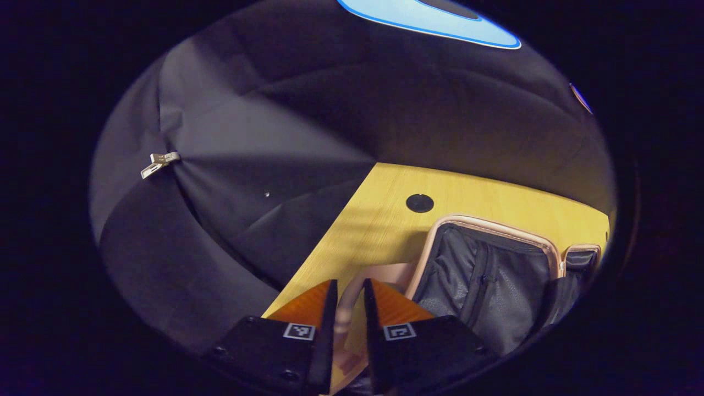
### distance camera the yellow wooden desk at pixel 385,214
around 28.7 cm

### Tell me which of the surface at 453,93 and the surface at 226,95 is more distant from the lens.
the surface at 226,95

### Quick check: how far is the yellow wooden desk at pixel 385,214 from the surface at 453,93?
around 26.4 cm

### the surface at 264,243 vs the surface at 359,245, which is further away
the surface at 264,243

